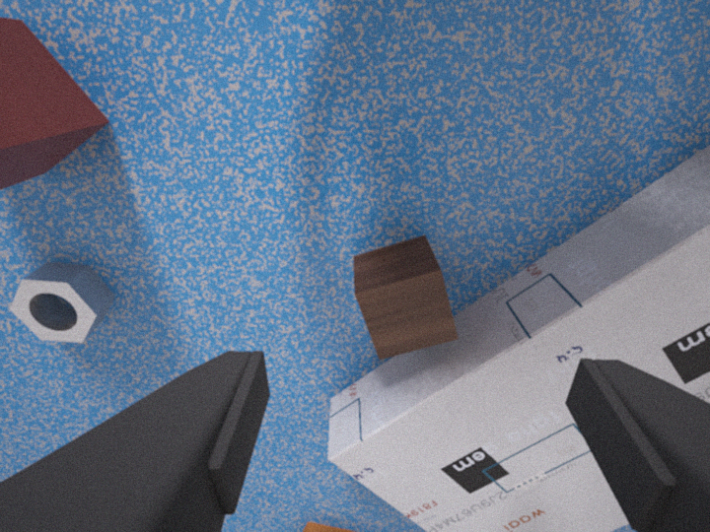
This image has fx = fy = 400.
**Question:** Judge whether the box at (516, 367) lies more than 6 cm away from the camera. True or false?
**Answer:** True.

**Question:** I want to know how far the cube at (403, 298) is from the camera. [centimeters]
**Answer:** 12.6 cm.

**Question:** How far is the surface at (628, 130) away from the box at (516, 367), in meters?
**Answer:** 0.086 m.

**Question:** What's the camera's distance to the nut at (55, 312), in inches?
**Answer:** 6.0 in.

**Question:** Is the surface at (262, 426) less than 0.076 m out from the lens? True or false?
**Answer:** False.

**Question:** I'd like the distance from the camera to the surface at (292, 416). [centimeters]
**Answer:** 18.7 cm.

